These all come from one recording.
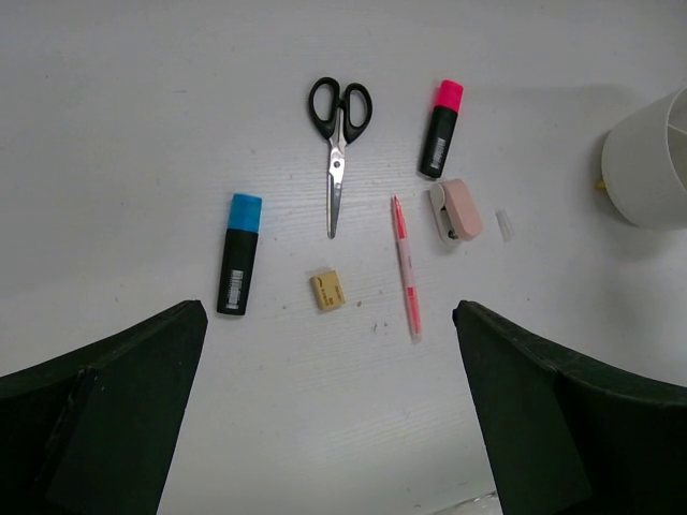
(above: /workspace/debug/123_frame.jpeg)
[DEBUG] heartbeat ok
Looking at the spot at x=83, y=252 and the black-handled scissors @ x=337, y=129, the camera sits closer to the spot at x=83, y=252.
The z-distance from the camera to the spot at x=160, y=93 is 37.0 cm.
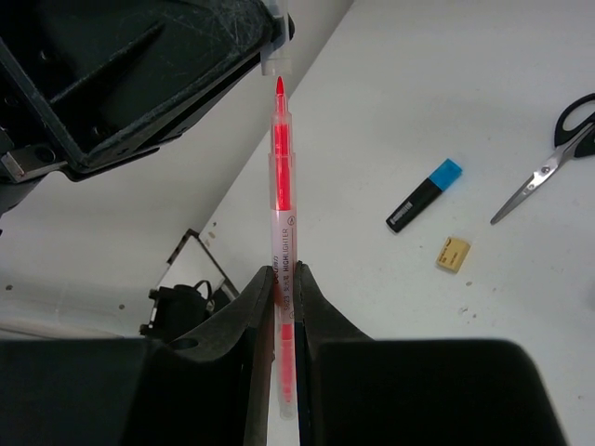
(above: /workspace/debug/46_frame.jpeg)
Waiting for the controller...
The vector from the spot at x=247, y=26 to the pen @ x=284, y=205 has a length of 5.6 cm.
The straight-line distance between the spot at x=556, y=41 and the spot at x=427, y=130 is 16.5 cm.
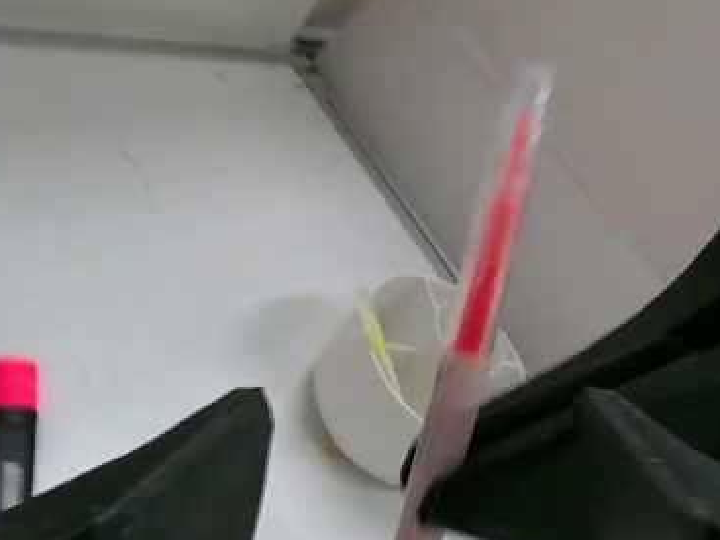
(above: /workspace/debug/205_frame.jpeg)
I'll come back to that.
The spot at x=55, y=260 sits 54.7 cm from the camera.
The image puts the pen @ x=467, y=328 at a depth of 14.1 cm.
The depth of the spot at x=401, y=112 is 89.7 cm.
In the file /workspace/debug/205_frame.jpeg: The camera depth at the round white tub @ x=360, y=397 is 53.0 cm.
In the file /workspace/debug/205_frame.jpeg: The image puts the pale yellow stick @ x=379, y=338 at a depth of 52.1 cm.
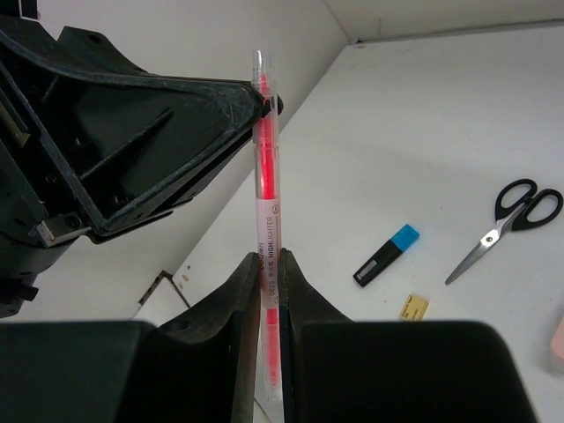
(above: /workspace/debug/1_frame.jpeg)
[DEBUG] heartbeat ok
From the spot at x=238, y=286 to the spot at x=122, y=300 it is 78.8 cm.
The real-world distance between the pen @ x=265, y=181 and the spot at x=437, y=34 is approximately 72.4 cm.
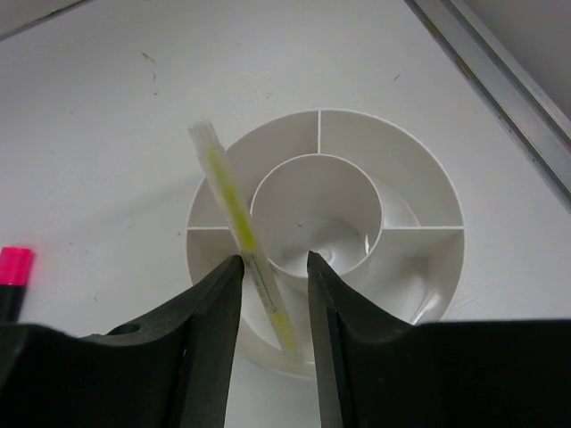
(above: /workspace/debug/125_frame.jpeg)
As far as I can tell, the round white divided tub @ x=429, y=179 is 20.6 cm from the camera.
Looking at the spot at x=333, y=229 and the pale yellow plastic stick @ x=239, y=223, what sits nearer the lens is the pale yellow plastic stick @ x=239, y=223.
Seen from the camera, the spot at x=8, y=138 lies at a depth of 36.1 cm.
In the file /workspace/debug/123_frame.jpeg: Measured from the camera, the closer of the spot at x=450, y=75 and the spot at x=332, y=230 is the spot at x=332, y=230.
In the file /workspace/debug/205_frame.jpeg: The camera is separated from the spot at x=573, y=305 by 78.5 cm.
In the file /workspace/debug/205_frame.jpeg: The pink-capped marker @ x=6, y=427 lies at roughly 44.0 cm from the camera.
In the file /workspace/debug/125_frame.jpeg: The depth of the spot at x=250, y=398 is 25.2 cm.
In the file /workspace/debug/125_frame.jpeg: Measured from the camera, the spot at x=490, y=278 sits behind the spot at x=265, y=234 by 5.1 cm.
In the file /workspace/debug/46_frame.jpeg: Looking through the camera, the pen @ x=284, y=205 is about 12.5 cm away.
